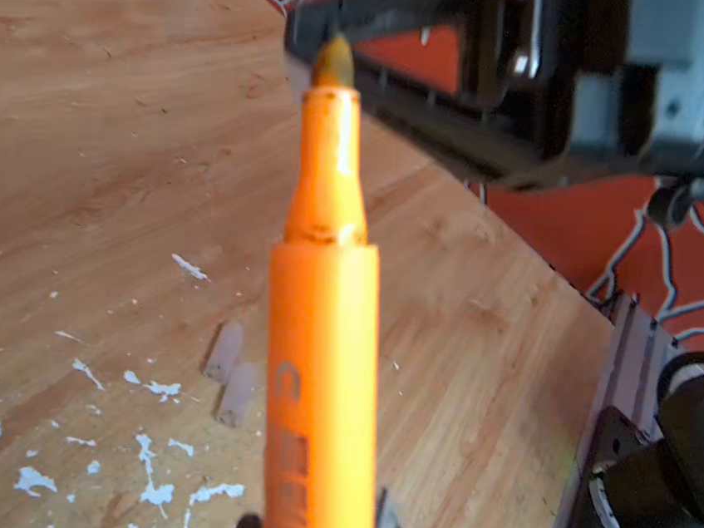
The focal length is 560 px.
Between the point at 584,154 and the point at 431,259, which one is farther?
the point at 431,259

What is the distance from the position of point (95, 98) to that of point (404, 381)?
1.063 ft

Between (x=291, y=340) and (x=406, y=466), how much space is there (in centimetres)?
33.2

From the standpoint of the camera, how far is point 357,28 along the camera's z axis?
0.168m

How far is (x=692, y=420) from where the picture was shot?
15.10 inches

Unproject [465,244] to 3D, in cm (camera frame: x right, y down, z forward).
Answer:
(11.3, -2.0, 58.9)

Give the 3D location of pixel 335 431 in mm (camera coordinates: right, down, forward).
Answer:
(-2, 20, 73)

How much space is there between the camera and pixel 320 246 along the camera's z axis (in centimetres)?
7.3

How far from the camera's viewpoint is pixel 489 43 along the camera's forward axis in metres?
0.167

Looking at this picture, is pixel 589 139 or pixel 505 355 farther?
pixel 505 355

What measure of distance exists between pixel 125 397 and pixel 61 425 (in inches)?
1.39

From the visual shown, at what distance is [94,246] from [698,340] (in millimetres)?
671

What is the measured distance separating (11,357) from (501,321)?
40.6cm

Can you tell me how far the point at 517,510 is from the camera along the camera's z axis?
0.410m

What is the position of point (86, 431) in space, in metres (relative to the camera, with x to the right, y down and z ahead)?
(-0.139, 0.081, 0.286)

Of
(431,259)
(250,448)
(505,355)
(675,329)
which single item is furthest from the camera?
(675,329)

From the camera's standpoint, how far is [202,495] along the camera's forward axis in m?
0.300

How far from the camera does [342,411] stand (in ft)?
0.241

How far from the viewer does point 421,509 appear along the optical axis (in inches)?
14.55

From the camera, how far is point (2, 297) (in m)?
0.302

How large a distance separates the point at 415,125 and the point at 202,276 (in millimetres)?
254

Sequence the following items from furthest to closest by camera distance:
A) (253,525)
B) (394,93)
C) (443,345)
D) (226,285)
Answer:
(443,345) → (226,285) → (394,93) → (253,525)
